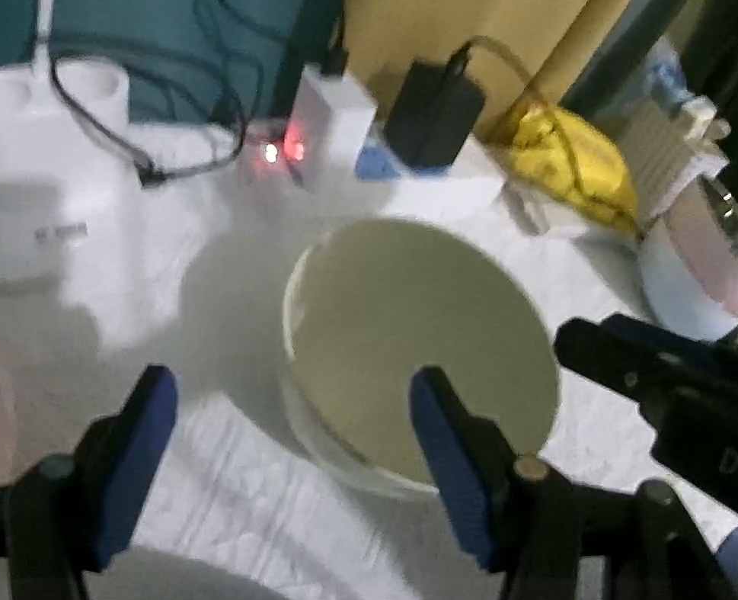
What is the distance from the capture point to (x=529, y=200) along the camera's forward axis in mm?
355

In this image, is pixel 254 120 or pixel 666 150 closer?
pixel 254 120

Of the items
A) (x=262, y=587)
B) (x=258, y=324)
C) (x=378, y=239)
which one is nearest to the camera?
(x=262, y=587)

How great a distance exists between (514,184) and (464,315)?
0.189m

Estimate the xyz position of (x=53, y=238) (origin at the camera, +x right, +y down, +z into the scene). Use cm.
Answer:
(-15.3, -2.8, 19.1)

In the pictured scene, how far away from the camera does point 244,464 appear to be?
0.181 m

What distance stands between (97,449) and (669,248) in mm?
377

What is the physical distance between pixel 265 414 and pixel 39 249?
0.446 feet

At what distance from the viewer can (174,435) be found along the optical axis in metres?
0.176

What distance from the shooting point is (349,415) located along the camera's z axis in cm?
21.0

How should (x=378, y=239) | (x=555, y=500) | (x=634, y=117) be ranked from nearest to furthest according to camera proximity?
(x=555, y=500), (x=378, y=239), (x=634, y=117)

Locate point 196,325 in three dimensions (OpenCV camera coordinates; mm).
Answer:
(-80, 13, 209)

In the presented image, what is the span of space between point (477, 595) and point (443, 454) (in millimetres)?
137

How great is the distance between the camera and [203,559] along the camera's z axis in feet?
0.497

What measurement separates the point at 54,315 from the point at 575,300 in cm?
33.2

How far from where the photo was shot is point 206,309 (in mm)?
216

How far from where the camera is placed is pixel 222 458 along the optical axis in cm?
17.9

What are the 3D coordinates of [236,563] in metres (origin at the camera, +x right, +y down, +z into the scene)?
(-0.046, 0.103, 0.156)

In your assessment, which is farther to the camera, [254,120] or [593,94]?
[593,94]

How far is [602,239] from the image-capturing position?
372 millimetres

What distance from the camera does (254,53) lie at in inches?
10.20

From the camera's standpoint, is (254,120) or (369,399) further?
(254,120)

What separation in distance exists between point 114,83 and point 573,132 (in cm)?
34.3
